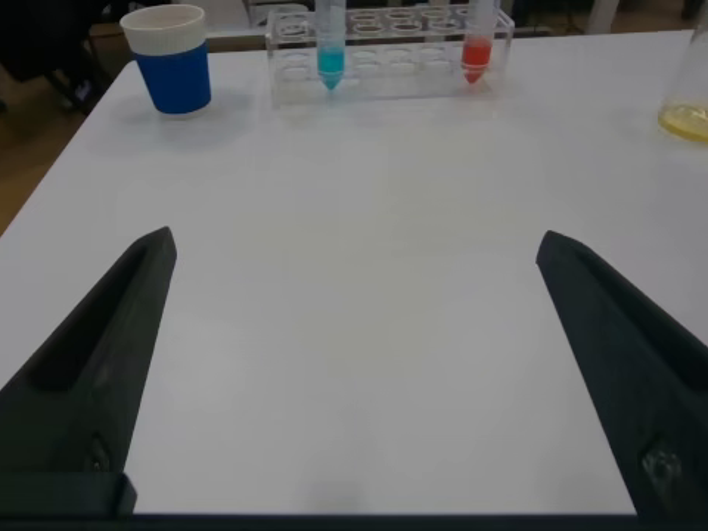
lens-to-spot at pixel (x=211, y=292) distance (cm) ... 30.0
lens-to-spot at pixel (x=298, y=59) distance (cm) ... 56.7
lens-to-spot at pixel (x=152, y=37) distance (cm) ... 40.7
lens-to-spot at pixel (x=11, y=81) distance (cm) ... 232.5
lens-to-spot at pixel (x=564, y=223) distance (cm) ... 35.4
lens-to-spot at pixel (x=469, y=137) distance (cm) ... 44.4
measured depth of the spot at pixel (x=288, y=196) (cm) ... 37.5
